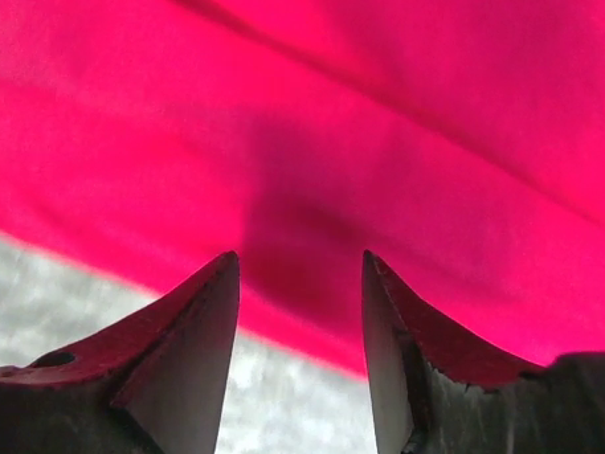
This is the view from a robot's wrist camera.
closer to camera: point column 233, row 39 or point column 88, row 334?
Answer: point column 233, row 39
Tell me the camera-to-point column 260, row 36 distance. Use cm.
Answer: 12.3
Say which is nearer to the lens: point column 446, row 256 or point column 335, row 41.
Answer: point column 335, row 41
